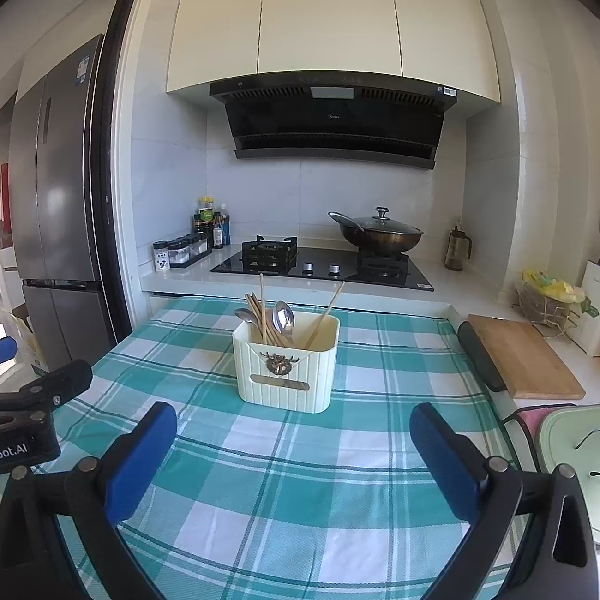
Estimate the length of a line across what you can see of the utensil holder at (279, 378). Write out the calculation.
Physical span ≈ 15.5 cm
Edge pixels: (234, 353), (334, 365)
Apparent span = √((334 − 234)² + (365 − 353)²) = 101 px
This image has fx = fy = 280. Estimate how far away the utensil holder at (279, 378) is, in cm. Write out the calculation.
Distance from the camera = focal length × physical span ÷ apparent span = 280 × 15.5 ÷ 101 = 43.0 cm
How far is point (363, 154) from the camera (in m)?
1.011
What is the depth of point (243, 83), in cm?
72.7
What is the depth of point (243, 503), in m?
0.300
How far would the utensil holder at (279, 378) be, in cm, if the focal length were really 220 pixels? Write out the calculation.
Distance from the camera = focal length × physical span ÷ apparent span = 220 × 15.5 ÷ 101 = 33.8 cm
